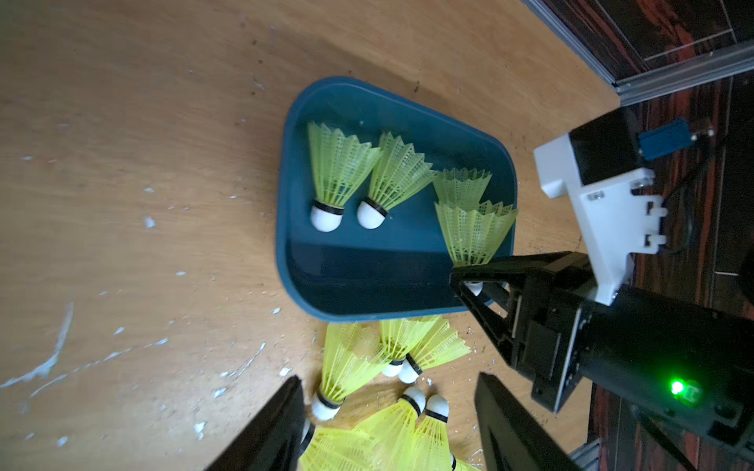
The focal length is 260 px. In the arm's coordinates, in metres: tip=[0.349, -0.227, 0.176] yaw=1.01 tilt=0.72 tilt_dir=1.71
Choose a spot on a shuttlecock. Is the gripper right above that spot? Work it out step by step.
Shuttlecock: pixel (344, 159)
Where the gripper would land: (279, 293)
Offset right in the image: about 0.038 m
Offset up in the image: about 0.104 m
Image right, in the arm's axes = (cos(yaw), sin(yaw)) = (cos(1.01), sin(1.01)) = (0.532, 0.847)
Image up, in the arm's axes = (-sin(yaw), cos(yaw)) = (-0.847, 0.532)
Move = offset right * image right + offset up * image up = 0.038 * (0.532, 0.847) + 0.104 * (-0.847, 0.532) = (-0.068, 0.088) m
Target = tip + move = (0.349, -0.227) + (-0.068, 0.088) = (0.281, -0.139) m
Distance to move = sqrt((-0.068)^2 + 0.088^2) = 0.111 m
Lined up (within 0.02 m)? 0.111 >= 0.02, so no
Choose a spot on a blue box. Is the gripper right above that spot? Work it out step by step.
Blue box: pixel (357, 273)
Where the gripper would land: (279, 293)
Offset right in the image: about 0.074 m
Offset up in the image: about 0.011 m
Image right, in the arm's axes = (cos(yaw), sin(yaw)) = (cos(1.01), sin(1.01)) = (0.532, 0.847)
Image up, in the arm's axes = (-sin(yaw), cos(yaw)) = (-0.847, 0.532)
Move = offset right * image right + offset up * image up = 0.074 * (0.532, 0.847) + 0.011 * (-0.847, 0.532) = (0.030, 0.069) m
Target = tip + move = (0.349, -0.227) + (0.030, 0.069) = (0.379, -0.158) m
Distance to move = sqrt(0.030^2 + 0.069^2) = 0.075 m
Lined up (within 0.02 m)? 0.075 >= 0.02, so no
